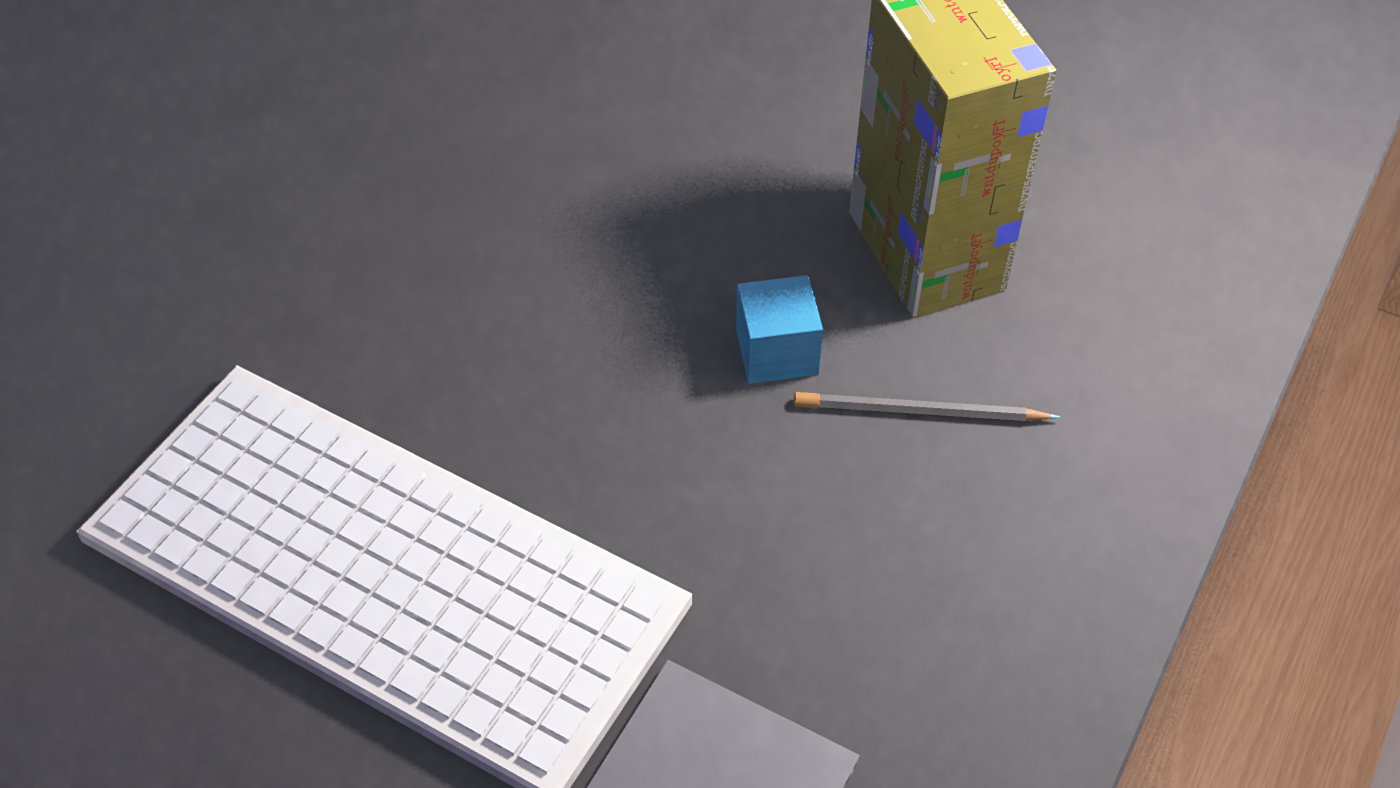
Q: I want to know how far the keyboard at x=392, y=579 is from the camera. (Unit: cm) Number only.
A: 82.2
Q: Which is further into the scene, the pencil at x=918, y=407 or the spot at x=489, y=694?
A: pencil at x=918, y=407
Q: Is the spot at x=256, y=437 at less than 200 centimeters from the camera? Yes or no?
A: yes
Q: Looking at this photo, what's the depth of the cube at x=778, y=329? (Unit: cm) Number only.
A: 89.2
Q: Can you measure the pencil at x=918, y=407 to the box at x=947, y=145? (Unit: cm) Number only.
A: 15.1
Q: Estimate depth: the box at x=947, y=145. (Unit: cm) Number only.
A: 84.1
